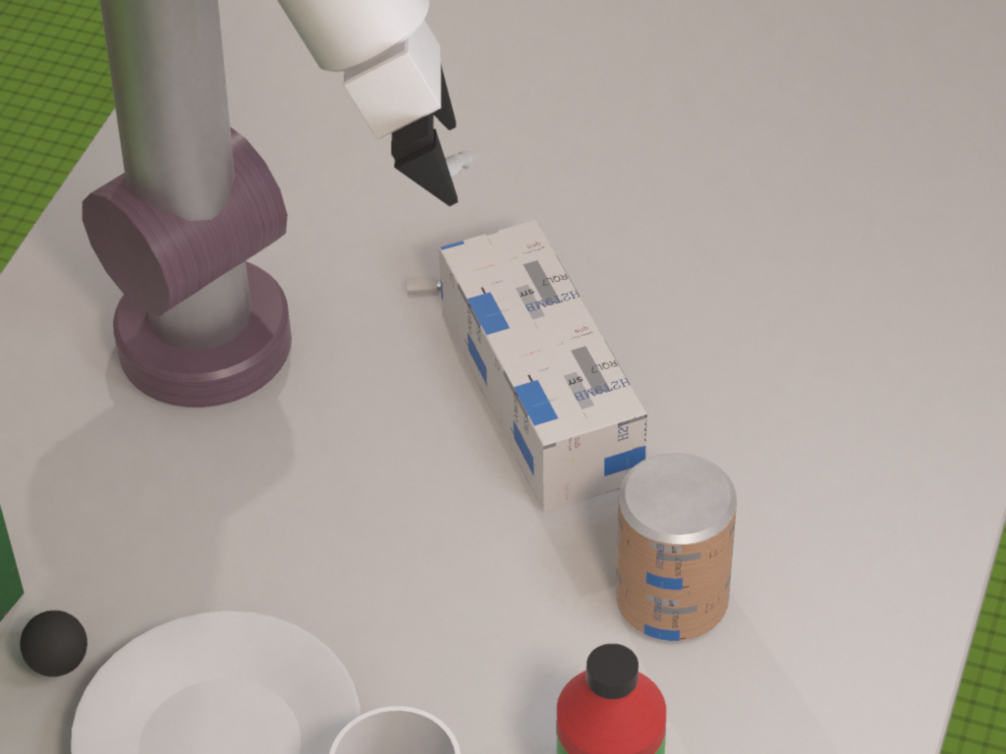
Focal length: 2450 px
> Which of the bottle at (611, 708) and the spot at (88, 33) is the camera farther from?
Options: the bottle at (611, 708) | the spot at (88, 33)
the spot at (88, 33)
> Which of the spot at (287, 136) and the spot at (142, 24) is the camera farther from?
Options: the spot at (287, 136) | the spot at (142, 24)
the spot at (287, 136)
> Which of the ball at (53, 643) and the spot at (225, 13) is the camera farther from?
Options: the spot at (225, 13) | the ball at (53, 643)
the spot at (225, 13)
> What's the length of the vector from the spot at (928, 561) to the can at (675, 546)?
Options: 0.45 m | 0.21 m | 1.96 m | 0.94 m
0.21 m
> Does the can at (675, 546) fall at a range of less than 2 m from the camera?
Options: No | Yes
Yes
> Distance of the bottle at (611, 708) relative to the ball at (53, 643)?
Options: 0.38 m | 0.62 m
0.38 m
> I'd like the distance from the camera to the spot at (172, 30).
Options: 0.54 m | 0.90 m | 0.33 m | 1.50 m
1.50 m
